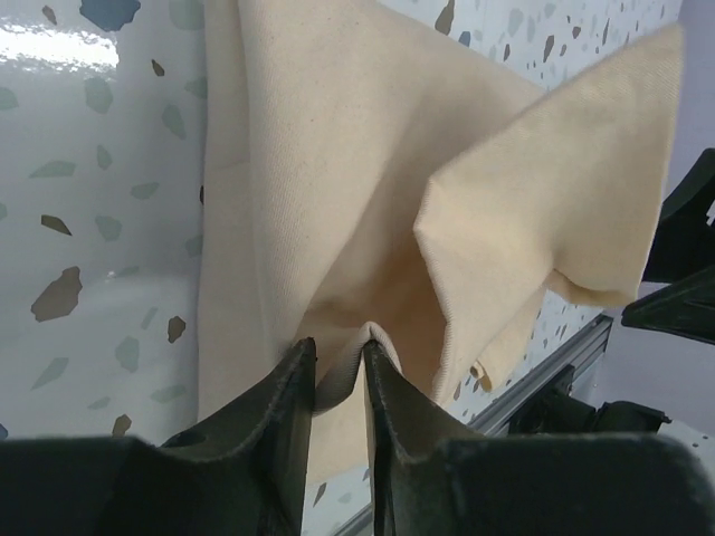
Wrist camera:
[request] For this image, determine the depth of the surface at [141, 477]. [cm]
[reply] 3.3 cm
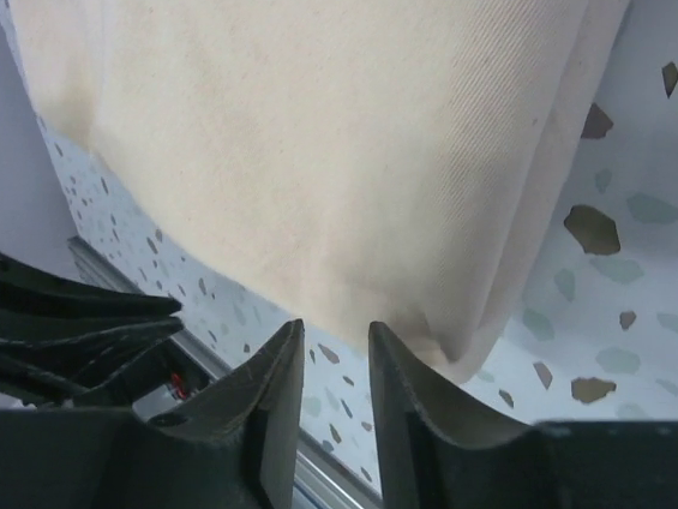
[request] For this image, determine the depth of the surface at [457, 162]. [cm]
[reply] 11.7 cm
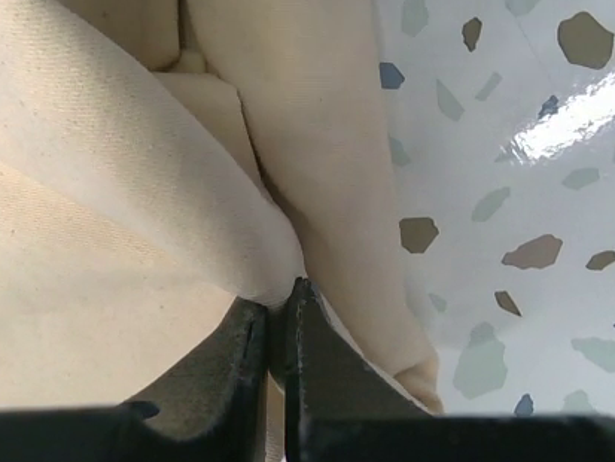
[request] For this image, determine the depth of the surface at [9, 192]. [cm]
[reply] 16.1 cm
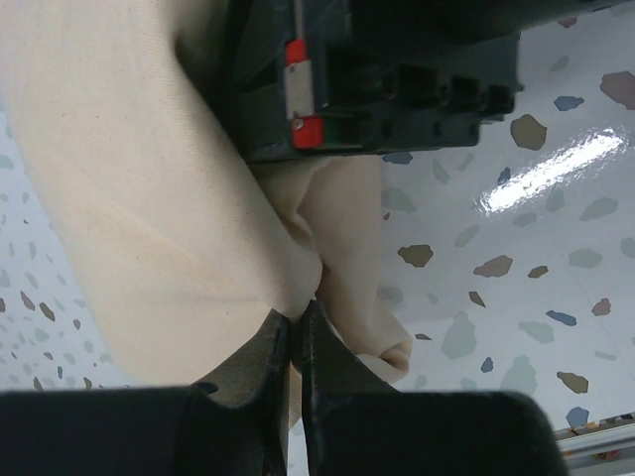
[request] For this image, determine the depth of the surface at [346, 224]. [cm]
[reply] 16.3 cm
